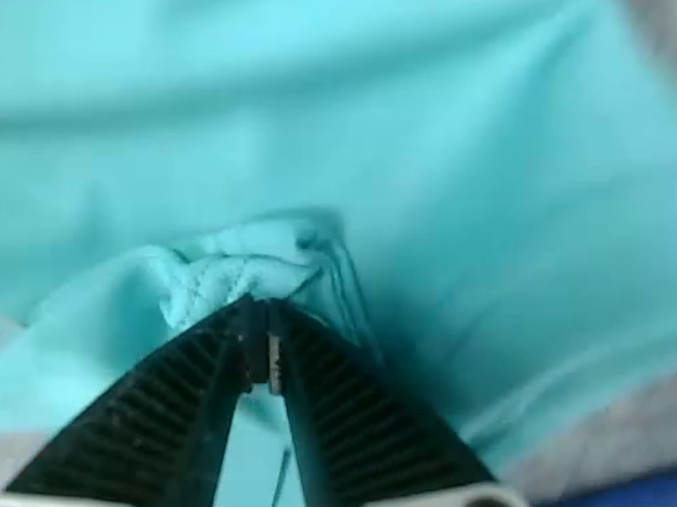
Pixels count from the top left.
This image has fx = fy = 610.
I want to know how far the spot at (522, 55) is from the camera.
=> 0.104 m
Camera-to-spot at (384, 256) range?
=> 0.127 m
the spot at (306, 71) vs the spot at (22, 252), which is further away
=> the spot at (22, 252)
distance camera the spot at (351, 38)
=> 0.104 m
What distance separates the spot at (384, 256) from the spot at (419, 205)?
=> 0.014 m
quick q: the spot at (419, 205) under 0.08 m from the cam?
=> no
